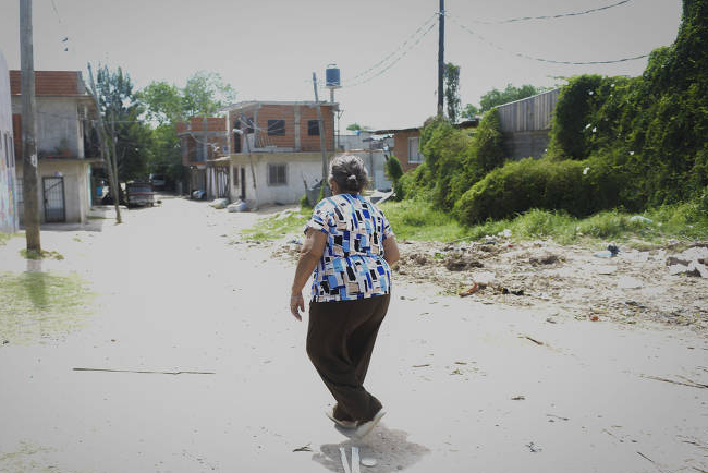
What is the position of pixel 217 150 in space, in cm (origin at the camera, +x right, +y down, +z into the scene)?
(-1171, -733, 5296)

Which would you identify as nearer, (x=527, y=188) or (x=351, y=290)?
(x=351, y=290)

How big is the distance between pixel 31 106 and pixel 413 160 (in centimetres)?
2326

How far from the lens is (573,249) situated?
11433mm

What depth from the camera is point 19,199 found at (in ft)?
91.9

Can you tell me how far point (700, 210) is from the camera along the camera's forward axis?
12.2 m

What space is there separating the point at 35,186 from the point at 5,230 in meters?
6.62

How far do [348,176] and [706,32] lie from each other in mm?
12200

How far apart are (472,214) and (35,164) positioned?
35.7 ft

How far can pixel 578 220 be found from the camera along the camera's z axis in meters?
14.0

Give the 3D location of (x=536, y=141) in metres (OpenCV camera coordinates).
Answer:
(5.19, -2.71, 17.99)

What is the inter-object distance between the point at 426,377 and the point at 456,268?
576 cm

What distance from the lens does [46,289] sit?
32.1 ft

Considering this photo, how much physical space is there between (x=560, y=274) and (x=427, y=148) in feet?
40.6

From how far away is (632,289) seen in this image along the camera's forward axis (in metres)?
8.63

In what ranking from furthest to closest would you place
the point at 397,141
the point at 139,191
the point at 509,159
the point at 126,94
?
1. the point at 126,94
2. the point at 139,191
3. the point at 397,141
4. the point at 509,159

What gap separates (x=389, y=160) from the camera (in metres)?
28.9

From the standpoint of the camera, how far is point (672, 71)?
44.6ft

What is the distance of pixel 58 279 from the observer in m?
10.8

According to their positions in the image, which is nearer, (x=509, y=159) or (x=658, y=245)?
(x=658, y=245)

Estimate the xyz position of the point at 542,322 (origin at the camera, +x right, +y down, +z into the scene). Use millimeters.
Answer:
(2224, 1008, 7418)

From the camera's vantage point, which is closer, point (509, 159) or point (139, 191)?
point (509, 159)

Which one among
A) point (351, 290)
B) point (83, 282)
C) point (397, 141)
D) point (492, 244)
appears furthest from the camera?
point (397, 141)
